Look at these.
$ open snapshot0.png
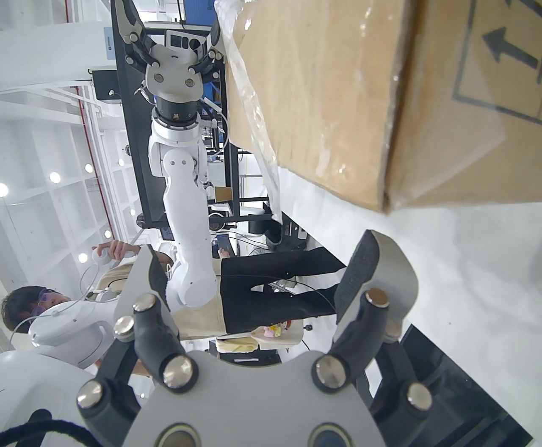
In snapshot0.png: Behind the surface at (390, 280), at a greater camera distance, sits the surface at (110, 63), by 232.5 cm.
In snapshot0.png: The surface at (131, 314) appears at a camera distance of 7.9 cm.
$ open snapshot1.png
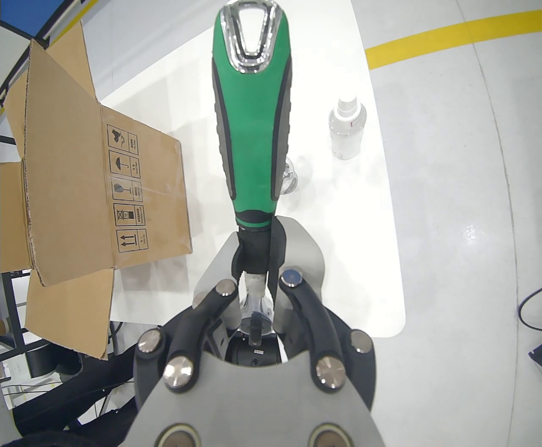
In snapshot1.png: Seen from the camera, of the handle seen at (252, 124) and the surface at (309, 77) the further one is the surface at (309, 77).
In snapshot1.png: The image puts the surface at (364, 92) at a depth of 28.8 cm.
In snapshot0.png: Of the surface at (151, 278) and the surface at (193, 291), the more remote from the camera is the surface at (193, 291).
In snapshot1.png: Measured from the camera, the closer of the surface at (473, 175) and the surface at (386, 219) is the surface at (386, 219).
